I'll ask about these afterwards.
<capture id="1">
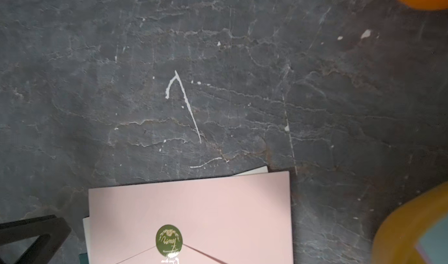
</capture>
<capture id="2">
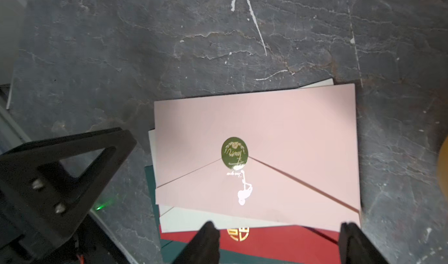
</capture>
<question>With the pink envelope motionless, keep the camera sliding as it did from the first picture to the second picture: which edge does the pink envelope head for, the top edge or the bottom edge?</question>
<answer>The top edge</answer>
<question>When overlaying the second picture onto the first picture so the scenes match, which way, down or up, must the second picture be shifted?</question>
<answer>Down</answer>
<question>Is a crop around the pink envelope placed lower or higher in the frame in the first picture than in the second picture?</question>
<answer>Lower</answer>
